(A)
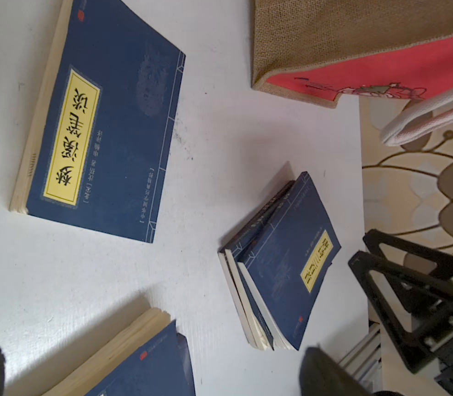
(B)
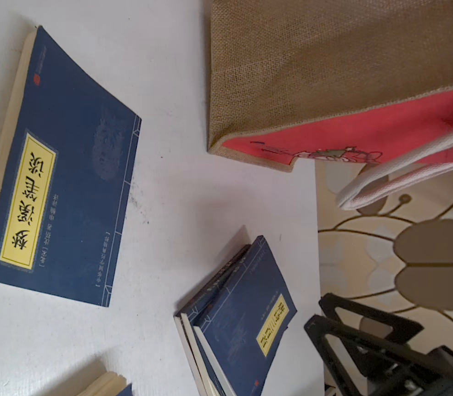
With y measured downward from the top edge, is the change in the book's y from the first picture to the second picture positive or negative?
Positive

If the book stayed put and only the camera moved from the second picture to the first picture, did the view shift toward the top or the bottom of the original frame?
The bottom

